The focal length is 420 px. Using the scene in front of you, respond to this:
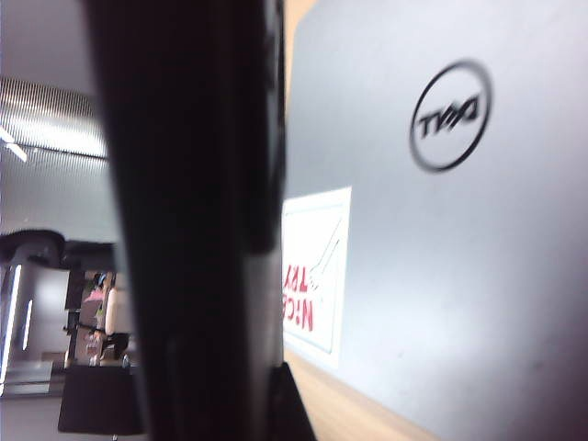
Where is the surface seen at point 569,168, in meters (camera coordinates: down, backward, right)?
(-0.014, -0.112, 0.072)

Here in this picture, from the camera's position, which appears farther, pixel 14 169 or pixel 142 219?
pixel 14 169

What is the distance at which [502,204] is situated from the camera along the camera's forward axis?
13.0cm

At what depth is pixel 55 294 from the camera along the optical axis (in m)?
4.614

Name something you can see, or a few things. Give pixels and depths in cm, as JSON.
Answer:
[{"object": "laptop", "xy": [441, 231], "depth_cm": 15.3}]

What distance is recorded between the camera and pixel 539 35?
0.125 meters

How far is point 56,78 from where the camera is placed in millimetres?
3989

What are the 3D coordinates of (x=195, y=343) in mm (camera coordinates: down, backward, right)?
(17, -56, -14)

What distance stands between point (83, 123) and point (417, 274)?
5.028 metres

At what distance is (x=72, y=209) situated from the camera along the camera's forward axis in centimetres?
459.7

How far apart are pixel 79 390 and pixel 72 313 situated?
300.7cm

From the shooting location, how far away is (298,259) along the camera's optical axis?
265 mm

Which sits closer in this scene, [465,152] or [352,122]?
[465,152]

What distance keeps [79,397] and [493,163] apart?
7.737 ft

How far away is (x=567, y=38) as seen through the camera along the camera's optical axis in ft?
0.382

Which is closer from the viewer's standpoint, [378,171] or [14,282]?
[378,171]

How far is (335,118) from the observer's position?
0.238 metres

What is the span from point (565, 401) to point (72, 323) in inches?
209.61
